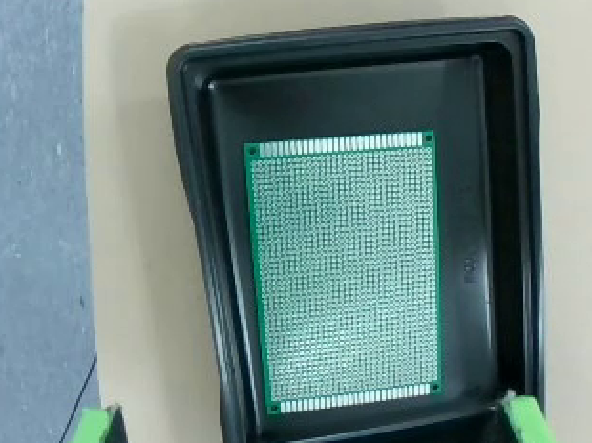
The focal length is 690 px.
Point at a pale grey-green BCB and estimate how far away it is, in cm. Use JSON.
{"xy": [340, 275], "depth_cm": 28.7}
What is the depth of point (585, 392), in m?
0.320
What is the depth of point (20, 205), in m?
1.091
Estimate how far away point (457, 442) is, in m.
0.288
